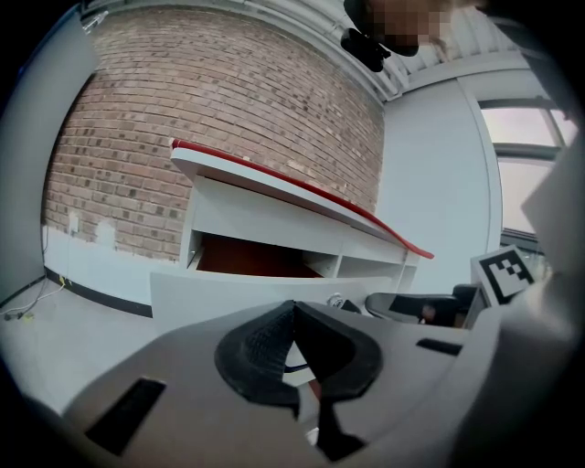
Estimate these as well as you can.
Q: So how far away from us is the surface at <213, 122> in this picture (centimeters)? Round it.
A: Estimated at 57 centimeters.
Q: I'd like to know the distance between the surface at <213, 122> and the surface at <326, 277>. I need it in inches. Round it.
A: Somewhere around 36 inches.
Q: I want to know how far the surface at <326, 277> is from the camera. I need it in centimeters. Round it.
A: The surface at <326, 277> sits about 32 centimeters away.
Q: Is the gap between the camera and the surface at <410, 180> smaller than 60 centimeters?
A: Nope
